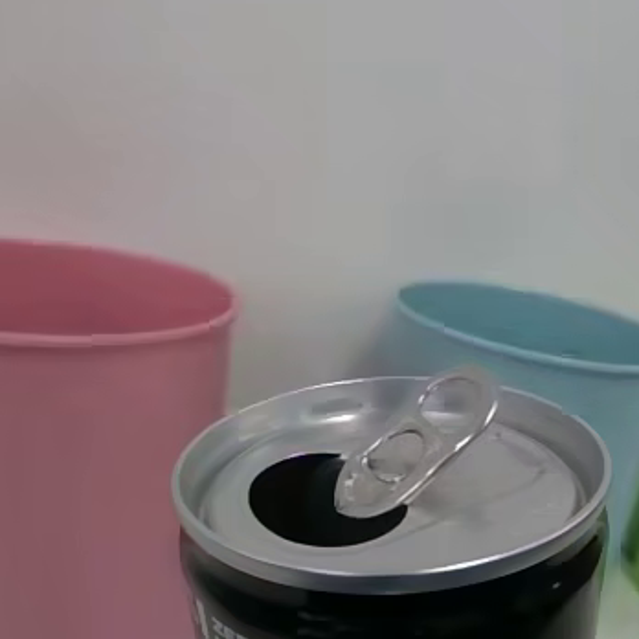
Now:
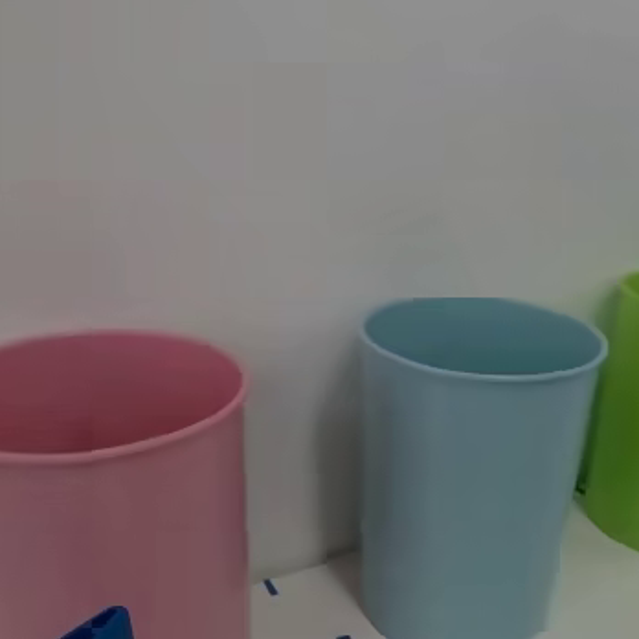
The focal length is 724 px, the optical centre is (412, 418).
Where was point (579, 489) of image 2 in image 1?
[629, 553]
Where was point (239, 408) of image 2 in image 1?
[220, 334]
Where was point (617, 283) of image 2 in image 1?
out of view
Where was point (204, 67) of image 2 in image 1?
out of view
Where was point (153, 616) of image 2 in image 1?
[61, 575]
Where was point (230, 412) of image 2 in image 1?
[203, 332]
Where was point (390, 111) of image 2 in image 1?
[469, 57]
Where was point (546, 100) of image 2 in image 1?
out of view
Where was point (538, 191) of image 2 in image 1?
[628, 187]
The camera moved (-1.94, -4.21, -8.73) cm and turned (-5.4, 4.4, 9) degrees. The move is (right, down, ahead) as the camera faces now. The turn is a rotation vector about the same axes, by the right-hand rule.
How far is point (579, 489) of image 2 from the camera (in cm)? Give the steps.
Same point in image 1: (629, 553)
Lens distortion: small
Corrected for the turn = (629, 553) rotated by (5.4, -4.4, -9) degrees = (580, 452)
Parallax in y = 452 - 489 = -37 px
Pixels from centre = 452 - 418 = 34 px
Depth = (focal length * move down - pixels from centre * move ahead) / parallax = (724 * (-4.21) - 34 * (-8.73)) / (-37) = (-3048.04 - (-296.82)) / (-37) = -2751.22 / (-37) = 74.4 cm
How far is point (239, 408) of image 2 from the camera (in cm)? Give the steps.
Same point in image 1: (220, 334)
Lens distortion: small
Corrected for the turn = (220, 334) rotated by (5.4, -4.4, -9) degrees = (139, 298)
Parallax in y = 298 - 408 = -110 px
Pixels from centre = 298 - 418 = -120 px
Depth = (focal length * move down - pixels from centre * move ahead) / parallax = (724 * (-4.21) - (-120) * (-8.73)) / (-110) = (-3048.04 - 1047.6) / (-110) = -4095.64 / (-110) = 37.2 cm
